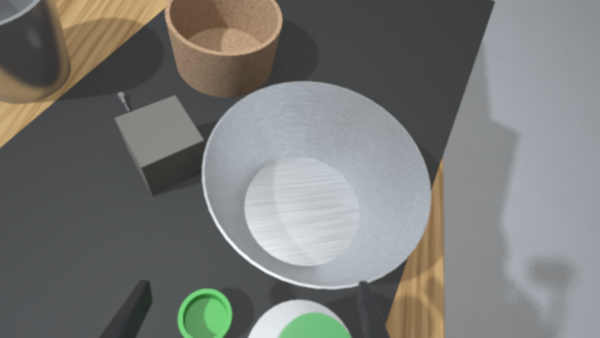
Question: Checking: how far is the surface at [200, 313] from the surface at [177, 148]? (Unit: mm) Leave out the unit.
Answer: 103

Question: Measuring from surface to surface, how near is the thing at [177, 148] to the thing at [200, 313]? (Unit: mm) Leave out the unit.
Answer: 78

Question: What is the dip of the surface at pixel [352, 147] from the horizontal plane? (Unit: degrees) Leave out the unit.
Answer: 64

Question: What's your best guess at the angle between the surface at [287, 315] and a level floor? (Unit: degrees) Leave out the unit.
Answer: 59

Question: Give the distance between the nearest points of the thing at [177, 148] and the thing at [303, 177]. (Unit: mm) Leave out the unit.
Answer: 15

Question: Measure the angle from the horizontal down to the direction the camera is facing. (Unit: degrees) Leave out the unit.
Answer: 59

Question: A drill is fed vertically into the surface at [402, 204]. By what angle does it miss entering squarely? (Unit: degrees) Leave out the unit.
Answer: 67

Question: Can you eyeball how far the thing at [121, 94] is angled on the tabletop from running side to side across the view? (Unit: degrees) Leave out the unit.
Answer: 60

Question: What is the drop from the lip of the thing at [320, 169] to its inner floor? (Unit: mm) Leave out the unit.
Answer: 57

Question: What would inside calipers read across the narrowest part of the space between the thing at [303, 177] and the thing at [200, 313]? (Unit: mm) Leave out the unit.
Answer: 30

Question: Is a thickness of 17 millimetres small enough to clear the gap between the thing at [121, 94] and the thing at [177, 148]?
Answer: yep

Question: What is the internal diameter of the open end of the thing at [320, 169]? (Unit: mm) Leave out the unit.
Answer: 135

